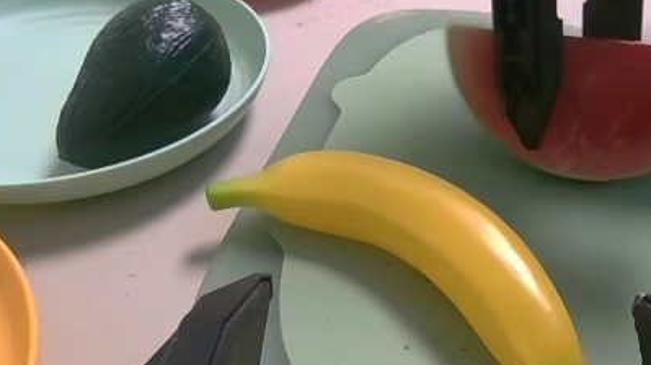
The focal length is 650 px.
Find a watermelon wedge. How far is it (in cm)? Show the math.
Location: (637, 103)
Opposite edges: (596, 179), (607, 39)
Size in the image = √((607 - 596)² + (179 - 39)²) = 140 px
Real size ≈ 6.1 cm
Depth = focal length · real size / size in the image = 650 · 6.1 / 140 = 28.3 cm
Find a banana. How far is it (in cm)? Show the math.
Location: (364, 197)
Opposite edges: (277, 162), (580, 348)
Size in the image = √((580 - 277)² + (348 - 162)²) = 356 px
Real size ≈ 14.1 cm
Depth = focal length · real size / size in the image = 650 · 14.1 / 356 = 25.7 cm
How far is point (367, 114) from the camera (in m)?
0.34
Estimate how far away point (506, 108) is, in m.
0.28
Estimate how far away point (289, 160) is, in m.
0.27
